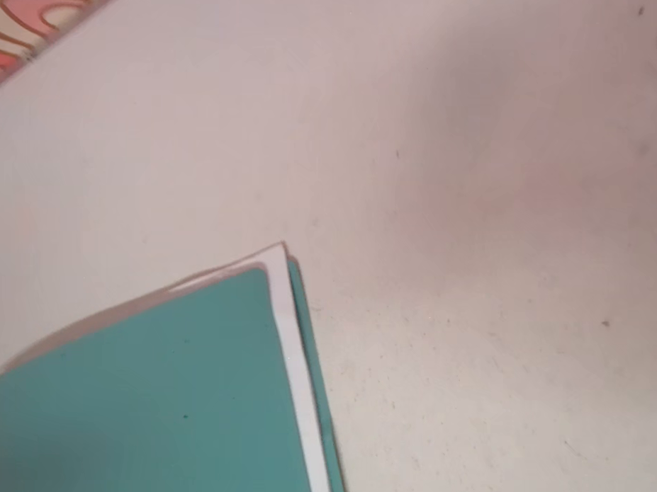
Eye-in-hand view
Less than 0.4 metres between the lens and the files at [314, 480]? Answer: Yes
what is distance between the spot at pixel [490, 382] and the files at [314, 480]
Answer in metres. No need to be exact. Digits only. Answer: 0.09
Which one is farther, camera-wise: the spot at pixel [490, 382] or the spot at pixel [212, 99]? Answer: spot at pixel [212, 99]
I need the actual distance from the spot at pixel [392, 178] to the spot at pixel [385, 134], not the on-screen one. Answer in metres. No need to be exact. Digits only. Answer: 0.02
I'm checking: the spot at pixel [529, 167] further than 0.08 metres from the camera? Answer: Yes
How far back from the lens is the spot at pixel [271, 440] (metres)? No need to be exact. Digits only. Answer: 0.22
Can you see whether the spot at pixel [385, 134] or the spot at pixel [554, 214] is farther from the camera? Answer: spot at pixel [385, 134]
Please give distance of the spot at pixel [529, 167] from the spot at pixel [554, 214]. Answer in metres. No need to be exact. Digits only. Answer: 0.02
